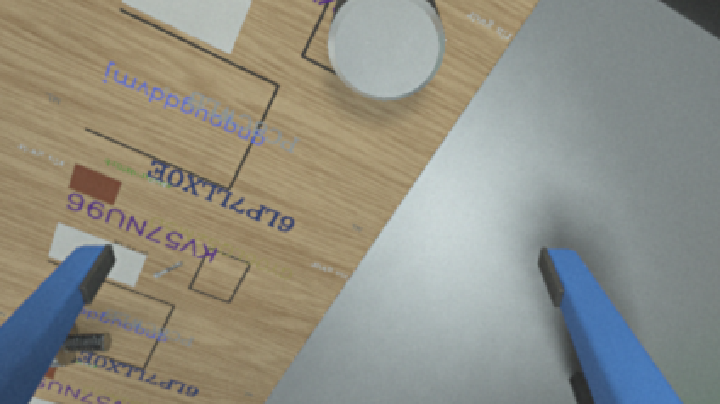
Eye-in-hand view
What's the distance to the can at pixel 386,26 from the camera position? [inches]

Approximately 12.0 inches.

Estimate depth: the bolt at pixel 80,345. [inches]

Its depth is about 23.3 inches.

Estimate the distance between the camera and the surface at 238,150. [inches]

Close to 19.3 inches.

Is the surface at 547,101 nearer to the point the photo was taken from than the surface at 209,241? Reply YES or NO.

NO.

